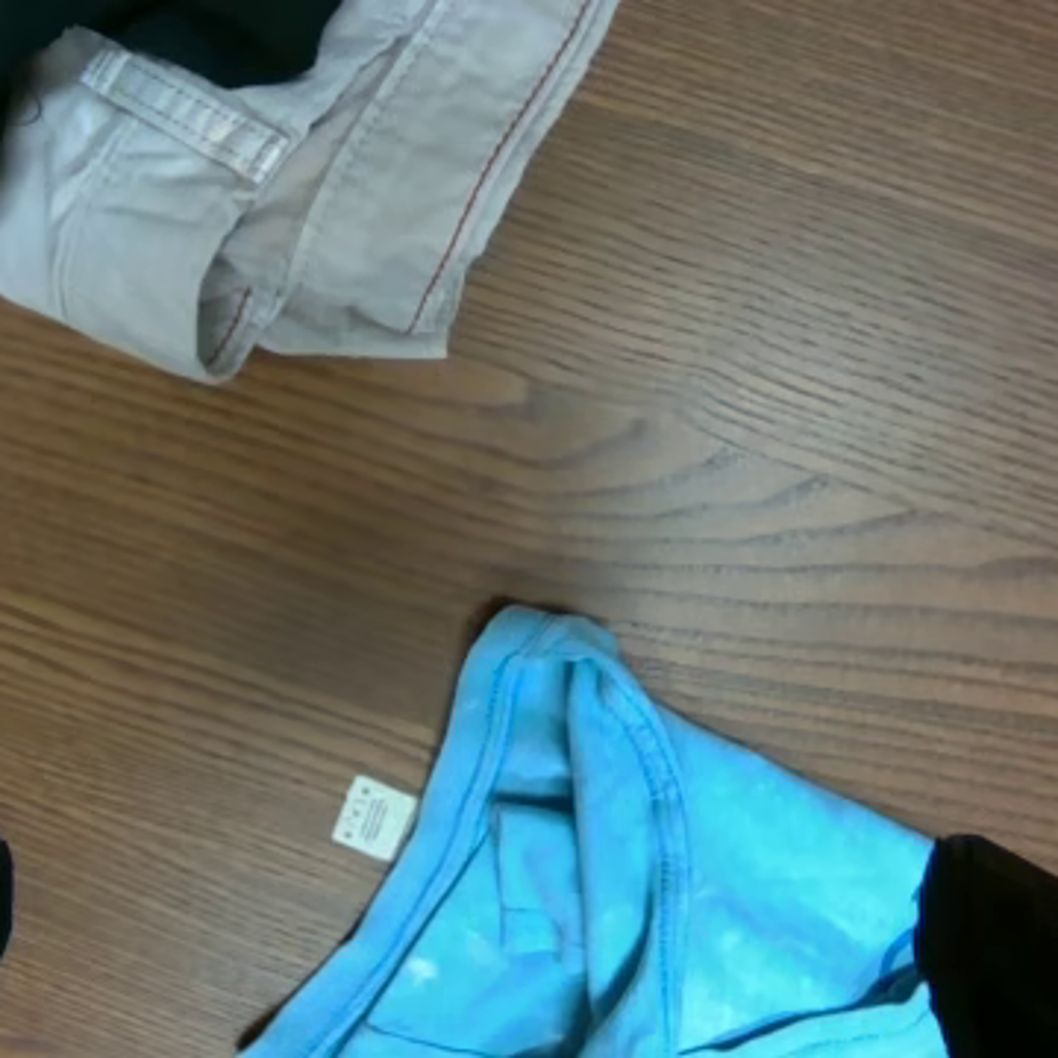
### For a two-finger grasp, how wide is the tiny white tag, in centimetres? Use a full sentence.
The tiny white tag has a width of 2.5 centimeters.

### Is it the tiny white tag or the beige garment that's farther from the camera? Use a full sentence.
Of the tiny white tag and the beige garment, the one farther from the camera is the tiny white tag.

